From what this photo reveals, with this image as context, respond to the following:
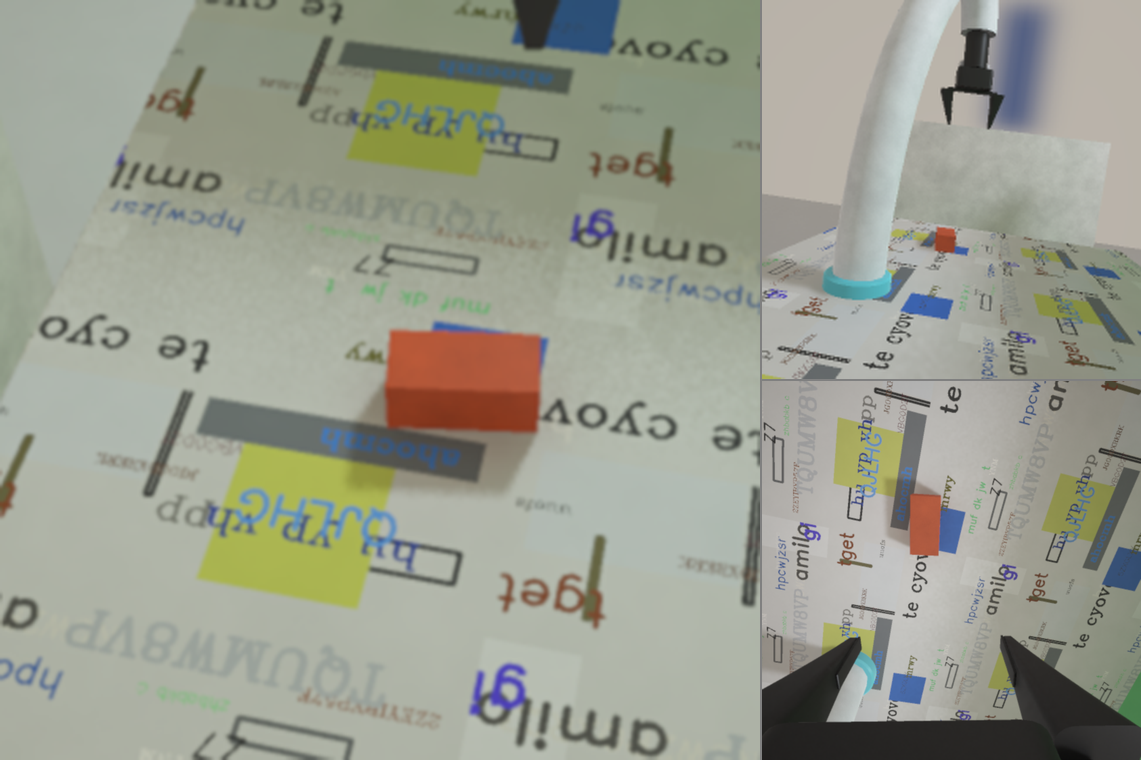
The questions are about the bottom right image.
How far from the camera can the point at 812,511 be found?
0.350 metres

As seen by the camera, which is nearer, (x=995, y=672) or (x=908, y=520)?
(x=908, y=520)

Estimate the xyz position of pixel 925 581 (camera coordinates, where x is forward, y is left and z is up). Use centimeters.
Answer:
(39.1, 3.9, -1.7)

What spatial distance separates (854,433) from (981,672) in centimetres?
41.6

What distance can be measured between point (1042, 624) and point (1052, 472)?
0.779ft

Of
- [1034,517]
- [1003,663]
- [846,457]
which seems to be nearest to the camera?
[846,457]

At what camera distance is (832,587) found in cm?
38.8

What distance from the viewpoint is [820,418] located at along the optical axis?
31.4 cm

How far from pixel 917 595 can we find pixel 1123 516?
1.062 feet

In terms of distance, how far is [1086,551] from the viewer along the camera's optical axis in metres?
0.383

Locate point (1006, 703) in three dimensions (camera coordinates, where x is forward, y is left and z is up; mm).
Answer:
(478, -103, -249)

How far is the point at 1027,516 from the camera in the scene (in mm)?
362

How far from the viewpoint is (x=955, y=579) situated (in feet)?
1.282

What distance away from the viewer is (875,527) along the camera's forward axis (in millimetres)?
361

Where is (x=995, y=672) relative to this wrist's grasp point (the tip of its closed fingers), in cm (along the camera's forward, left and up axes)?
(31.9, -8.8, -14.3)

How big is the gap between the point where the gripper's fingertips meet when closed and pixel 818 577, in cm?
31.4

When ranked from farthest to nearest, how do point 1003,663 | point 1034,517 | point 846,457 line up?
1. point 1003,663
2. point 1034,517
3. point 846,457

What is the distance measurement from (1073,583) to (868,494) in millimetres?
331

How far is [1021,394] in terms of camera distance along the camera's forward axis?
1.025 ft

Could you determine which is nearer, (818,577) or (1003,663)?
(818,577)

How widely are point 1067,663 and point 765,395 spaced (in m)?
0.587

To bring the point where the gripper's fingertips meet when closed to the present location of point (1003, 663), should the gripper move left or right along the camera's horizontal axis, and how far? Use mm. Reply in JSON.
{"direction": "right", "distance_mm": 103}

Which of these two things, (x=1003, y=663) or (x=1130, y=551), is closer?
(x=1130, y=551)

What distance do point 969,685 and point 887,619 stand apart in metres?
0.195

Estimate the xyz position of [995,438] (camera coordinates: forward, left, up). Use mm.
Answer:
(328, -56, 170)

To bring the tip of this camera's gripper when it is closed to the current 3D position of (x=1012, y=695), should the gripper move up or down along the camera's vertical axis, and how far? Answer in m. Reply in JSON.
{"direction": "down", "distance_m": 0.194}

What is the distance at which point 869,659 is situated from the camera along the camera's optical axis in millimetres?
430
